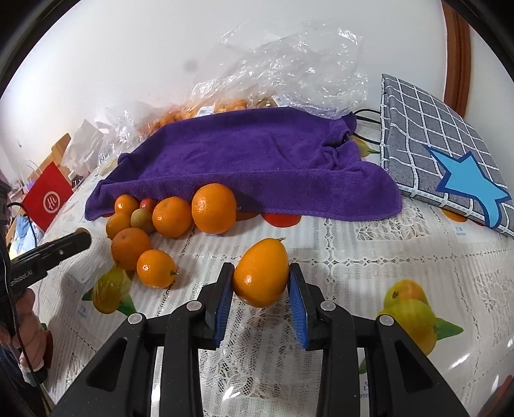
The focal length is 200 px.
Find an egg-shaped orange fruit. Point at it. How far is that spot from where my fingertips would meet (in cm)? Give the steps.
Where the fingertips would meet: pixel (262, 272), depth ≈ 12.9 cm
Egg-shaped orange fruit: pixel (261, 273), depth ≈ 9.6 cm
Ahead = object depth - fingertip depth = 9.6 - 12.9 = -3.3 cm
Right of the fingertips ≈ -0.1 cm
Down from the fingertips ≈ -0.9 cm
Straight-line distance = √(ahead² + right² + down²) = √((-3.3)² + (-0.1)² + (-0.9)²) = 3.4 cm
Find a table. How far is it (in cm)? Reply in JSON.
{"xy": [369, 257], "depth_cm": 13.3}
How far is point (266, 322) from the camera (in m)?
0.11
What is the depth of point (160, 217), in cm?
16.1
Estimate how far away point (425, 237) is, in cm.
13.0
